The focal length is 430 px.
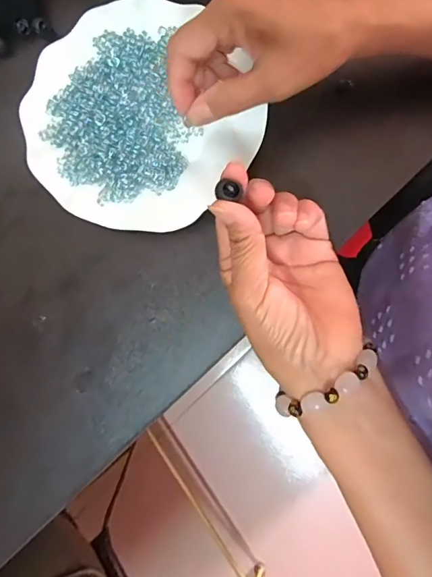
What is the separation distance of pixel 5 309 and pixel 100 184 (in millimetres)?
117

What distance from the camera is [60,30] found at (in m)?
0.35

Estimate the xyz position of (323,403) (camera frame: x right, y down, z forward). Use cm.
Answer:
(6.0, 5.3, 26.0)

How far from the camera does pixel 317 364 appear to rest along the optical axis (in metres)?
0.26

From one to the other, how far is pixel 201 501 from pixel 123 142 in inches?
34.49

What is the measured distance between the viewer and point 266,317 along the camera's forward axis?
250 mm

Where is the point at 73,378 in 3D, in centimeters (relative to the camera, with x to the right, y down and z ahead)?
(-9.8, 5.2, 35.4)

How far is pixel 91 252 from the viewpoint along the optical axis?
34.5 cm

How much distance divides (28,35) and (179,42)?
0.20m

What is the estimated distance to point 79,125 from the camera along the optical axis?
0.32 m

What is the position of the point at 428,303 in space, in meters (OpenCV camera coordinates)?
(0.143, 0.004, 0.297)

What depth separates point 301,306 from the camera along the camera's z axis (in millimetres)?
257

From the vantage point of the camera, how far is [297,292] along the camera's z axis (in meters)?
0.28

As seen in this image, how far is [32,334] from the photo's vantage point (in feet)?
1.17

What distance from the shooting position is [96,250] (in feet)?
1.13

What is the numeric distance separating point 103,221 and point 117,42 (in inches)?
5.75

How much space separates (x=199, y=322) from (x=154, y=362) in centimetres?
4.1
